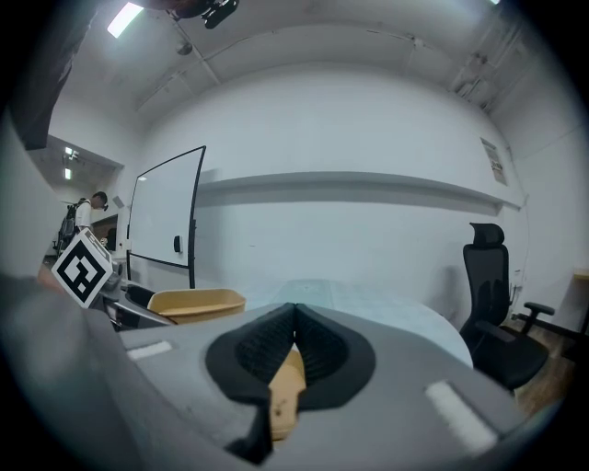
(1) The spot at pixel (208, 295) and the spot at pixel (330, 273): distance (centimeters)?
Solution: 85.5
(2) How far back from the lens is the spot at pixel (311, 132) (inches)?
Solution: 35.9
